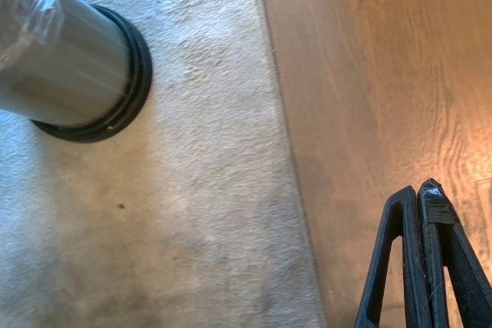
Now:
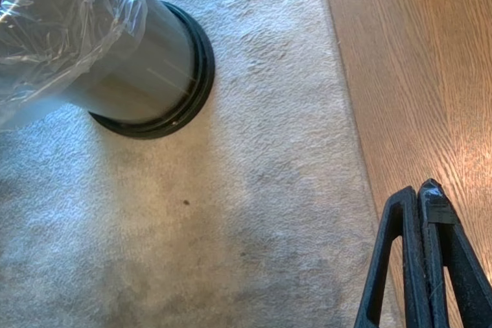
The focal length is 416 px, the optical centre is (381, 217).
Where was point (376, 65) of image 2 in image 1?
[309, 74]
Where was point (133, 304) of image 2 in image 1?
[67, 306]
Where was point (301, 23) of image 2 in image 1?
[237, 30]
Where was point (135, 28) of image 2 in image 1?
[47, 36]
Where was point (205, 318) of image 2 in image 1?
[136, 320]
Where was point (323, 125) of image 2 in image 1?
[256, 132]
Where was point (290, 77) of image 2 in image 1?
[225, 84]
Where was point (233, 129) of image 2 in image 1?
[169, 134]
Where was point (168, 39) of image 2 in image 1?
[95, 47]
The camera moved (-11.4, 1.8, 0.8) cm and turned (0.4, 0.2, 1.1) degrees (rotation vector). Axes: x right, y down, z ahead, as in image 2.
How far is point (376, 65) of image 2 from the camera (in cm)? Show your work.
In image 1: (309, 74)
Lens distortion: small
Corrected for the turn = (309, 74) rotated by (-0.4, -0.2, -1.1) degrees = (305, 79)
Parallax in x = 305 − 376 = -71 px
Pixels from centre = 305 − 381 = -76 px
Depth = (focal length × move right − pixels from centre × move ahead) / parallax = (416 × (-11.4) − (-76) × 0.8) / (-71) = (-4742.4 − (-60.8)) / (-71) = -4681.6 / (-71) = 65.9 cm
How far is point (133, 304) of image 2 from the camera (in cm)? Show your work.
In image 1: (67, 306)
Lens distortion: small
Corrected for the turn = (67, 306) rotated by (-0.4, -0.2, -1.1) degrees = (66, 315)
Parallax in x = 66 − 133 = -67 px
Pixels from centre = 66 − 381 = -315 px
Depth = (focal length × move right − pixels from centre × move ahead) / parallax = (416 × (-11.4) − (-315) × 0.8) / (-67) = (-4742.4 − (-252)) / (-67) = -4490.4 / (-67) = 67.0 cm
